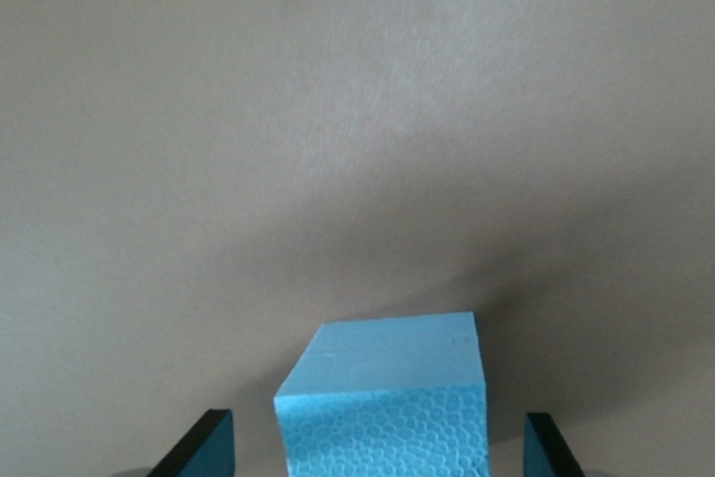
Input: What's the straight-line gap from fingertip to the blue block located at 380,407?
Output: 3.5 centimetres
